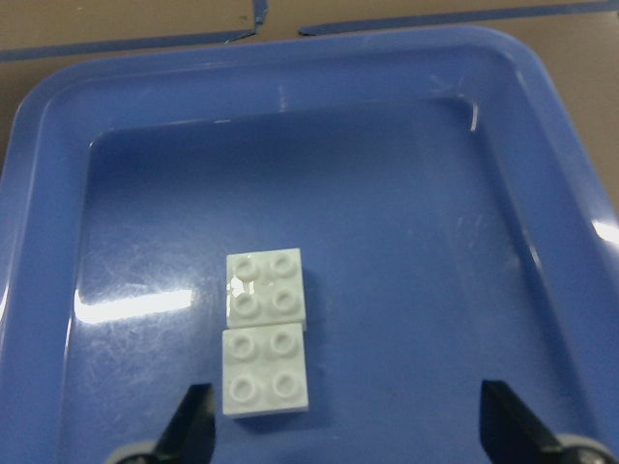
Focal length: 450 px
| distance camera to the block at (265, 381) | 17 cm. |
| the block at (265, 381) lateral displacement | 3 cm to the left. |
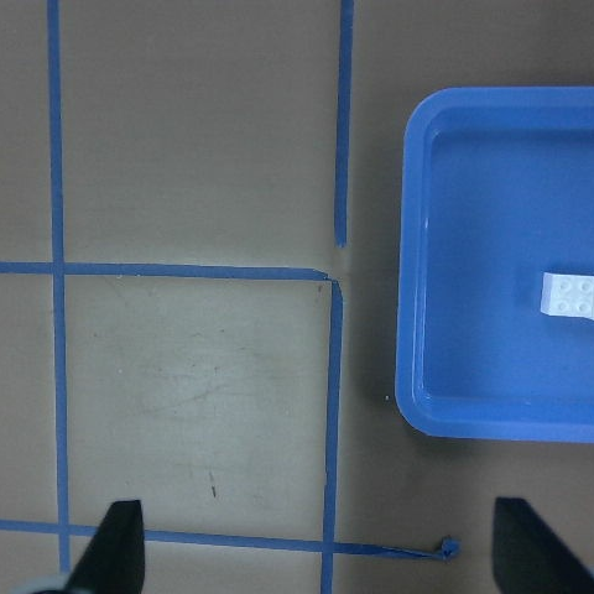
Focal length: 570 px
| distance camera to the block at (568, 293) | 44 cm. |
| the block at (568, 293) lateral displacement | 21 cm to the right. |
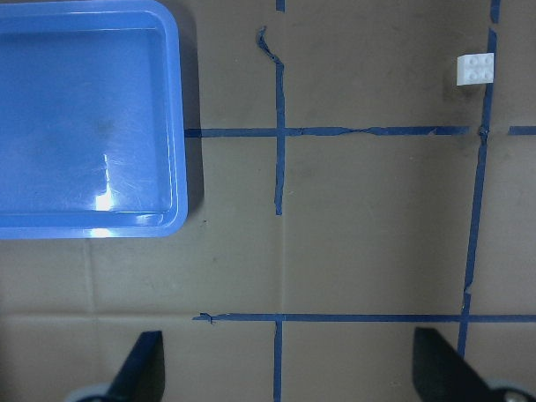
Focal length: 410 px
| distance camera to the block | 44 cm. |
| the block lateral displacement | 23 cm to the right. |
